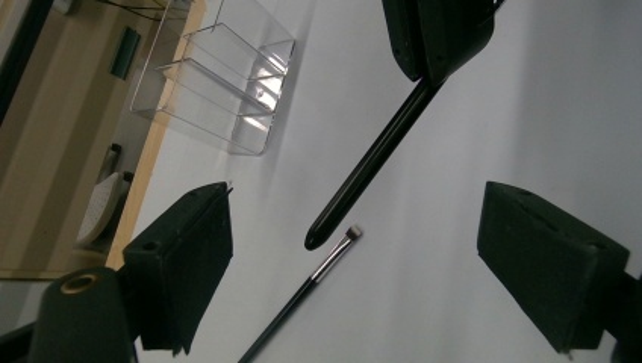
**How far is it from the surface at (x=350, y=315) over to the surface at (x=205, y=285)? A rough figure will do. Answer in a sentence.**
The straight-line distance between the surface at (x=350, y=315) and the surface at (x=205, y=285) is 16 cm.

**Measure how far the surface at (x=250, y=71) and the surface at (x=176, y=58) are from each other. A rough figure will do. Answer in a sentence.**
The distance separating the surface at (x=250, y=71) and the surface at (x=176, y=58) is roughly 7 cm.

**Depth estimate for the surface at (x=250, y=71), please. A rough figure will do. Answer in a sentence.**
In camera coordinates, the surface at (x=250, y=71) has a depth of 29 cm.

